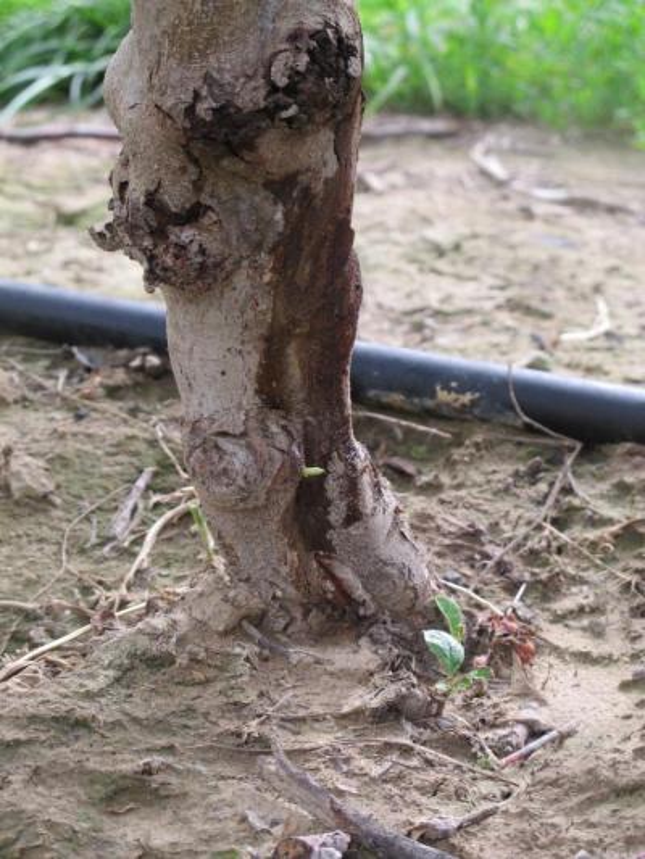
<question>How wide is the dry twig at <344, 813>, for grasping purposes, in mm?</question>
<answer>9 mm</answer>
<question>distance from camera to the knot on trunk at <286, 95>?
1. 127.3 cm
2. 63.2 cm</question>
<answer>2</answer>
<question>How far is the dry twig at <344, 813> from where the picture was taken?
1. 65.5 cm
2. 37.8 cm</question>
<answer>1</answer>
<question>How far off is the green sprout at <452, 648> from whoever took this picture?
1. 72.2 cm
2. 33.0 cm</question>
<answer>1</answer>
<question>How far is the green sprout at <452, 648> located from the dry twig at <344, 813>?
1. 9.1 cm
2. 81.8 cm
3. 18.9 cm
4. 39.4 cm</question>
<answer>1</answer>
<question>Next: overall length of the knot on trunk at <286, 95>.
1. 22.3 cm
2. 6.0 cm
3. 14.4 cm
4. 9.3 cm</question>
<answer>2</answer>
